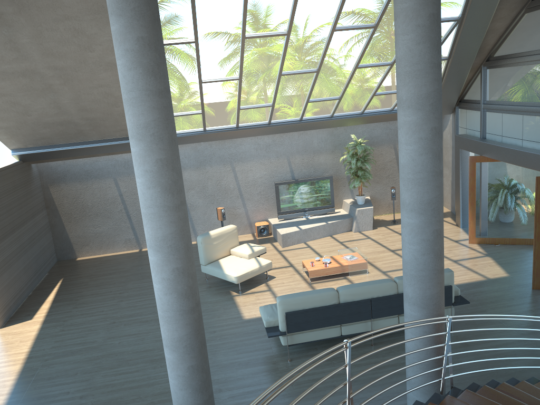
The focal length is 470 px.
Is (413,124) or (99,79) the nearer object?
(413,124)

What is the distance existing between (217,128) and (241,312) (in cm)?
454

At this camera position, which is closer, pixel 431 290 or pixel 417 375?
pixel 417 375

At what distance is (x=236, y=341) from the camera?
7.31 metres

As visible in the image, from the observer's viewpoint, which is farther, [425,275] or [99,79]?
[99,79]

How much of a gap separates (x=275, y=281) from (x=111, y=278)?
3834 millimetres

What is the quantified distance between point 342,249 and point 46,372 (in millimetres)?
5870

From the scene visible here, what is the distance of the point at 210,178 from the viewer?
486 inches

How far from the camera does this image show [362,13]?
7596mm

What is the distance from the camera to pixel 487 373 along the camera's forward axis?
5.94m

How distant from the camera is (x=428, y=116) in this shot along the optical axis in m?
3.98

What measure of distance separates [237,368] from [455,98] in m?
8.33

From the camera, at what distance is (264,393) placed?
1856 millimetres

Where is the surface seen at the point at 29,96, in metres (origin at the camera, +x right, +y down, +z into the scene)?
(-4.33, -1.91, 8.43)

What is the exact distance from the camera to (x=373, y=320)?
268 inches

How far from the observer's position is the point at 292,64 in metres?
8.73

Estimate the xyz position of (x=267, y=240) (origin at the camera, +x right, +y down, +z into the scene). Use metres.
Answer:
(-0.06, 0.98, 12.16)

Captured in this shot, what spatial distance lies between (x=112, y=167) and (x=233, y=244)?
13.5ft

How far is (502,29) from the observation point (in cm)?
885

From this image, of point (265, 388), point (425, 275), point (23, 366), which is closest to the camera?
point (425, 275)

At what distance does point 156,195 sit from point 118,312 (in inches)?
226

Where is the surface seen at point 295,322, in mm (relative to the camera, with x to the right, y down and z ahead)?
(356, 1672, 6518)

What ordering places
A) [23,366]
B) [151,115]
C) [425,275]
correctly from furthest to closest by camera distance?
[23,366], [425,275], [151,115]
